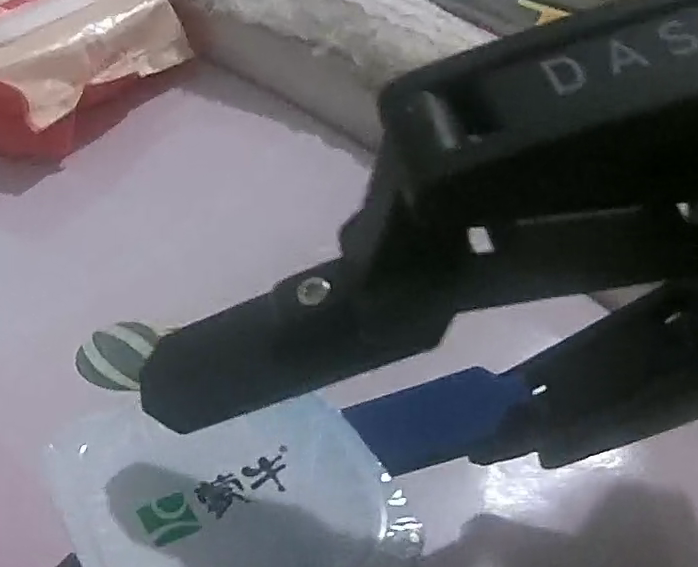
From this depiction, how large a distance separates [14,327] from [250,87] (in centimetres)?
17.8

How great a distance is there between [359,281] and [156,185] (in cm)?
22.4

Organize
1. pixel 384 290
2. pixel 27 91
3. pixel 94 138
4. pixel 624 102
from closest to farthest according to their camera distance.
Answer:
1. pixel 624 102
2. pixel 384 290
3. pixel 27 91
4. pixel 94 138

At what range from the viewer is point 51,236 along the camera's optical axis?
0.927ft

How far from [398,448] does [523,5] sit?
35.2cm

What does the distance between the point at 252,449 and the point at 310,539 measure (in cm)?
2.3

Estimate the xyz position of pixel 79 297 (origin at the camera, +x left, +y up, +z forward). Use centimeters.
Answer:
(9.7, -0.4, 25.9)

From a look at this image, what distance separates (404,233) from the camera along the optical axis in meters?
0.097

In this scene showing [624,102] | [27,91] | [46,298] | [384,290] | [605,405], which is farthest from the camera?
[27,91]

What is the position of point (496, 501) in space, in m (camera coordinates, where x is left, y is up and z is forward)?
(-0.046, -0.065, 0.219)

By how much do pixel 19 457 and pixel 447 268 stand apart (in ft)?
0.537

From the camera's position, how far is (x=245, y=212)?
29.9 centimetres

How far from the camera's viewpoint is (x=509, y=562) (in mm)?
205

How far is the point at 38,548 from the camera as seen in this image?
0.185 metres

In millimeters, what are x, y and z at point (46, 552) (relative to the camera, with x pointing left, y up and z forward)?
(83, -74, 185)

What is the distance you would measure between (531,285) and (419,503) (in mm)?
127

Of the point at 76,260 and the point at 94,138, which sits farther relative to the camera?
the point at 94,138

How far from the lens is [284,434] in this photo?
140mm

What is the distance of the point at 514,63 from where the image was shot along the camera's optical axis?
0.278ft

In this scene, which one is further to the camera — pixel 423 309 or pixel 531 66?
pixel 423 309

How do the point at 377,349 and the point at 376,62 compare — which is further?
the point at 376,62

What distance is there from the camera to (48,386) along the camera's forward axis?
228 mm

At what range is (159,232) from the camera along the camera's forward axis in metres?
0.288
